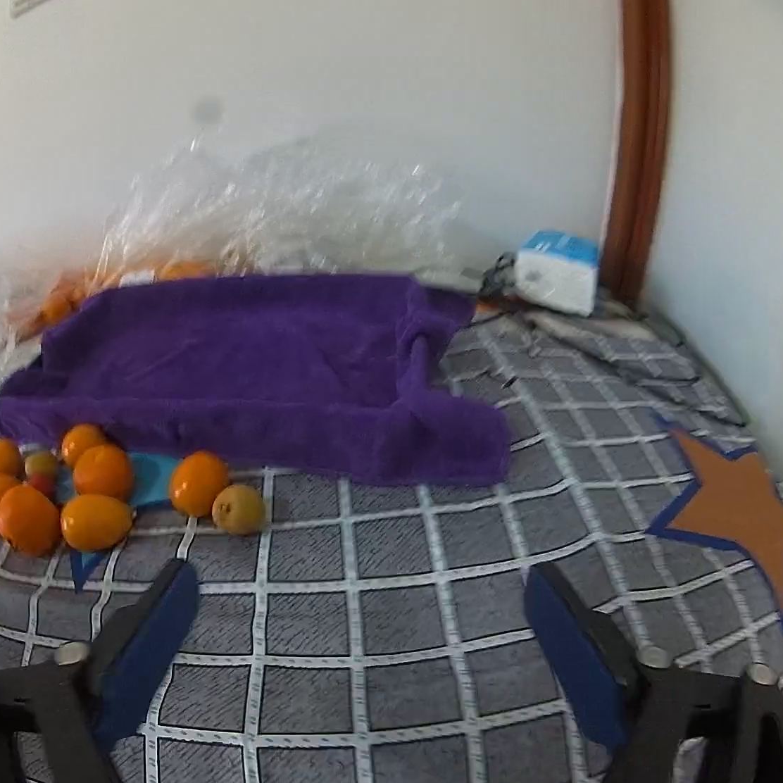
Would a 1 centimeter slot accommodate the yellowish fruit widthwise? (yes/no)
no
Between the yellowish fruit at (238, 508) and the towel at (254, 374), how far is it (centimeters)? Leave out the unit.
13.7
Which object, the oranges or the towel, has more distance to the camera?
towel
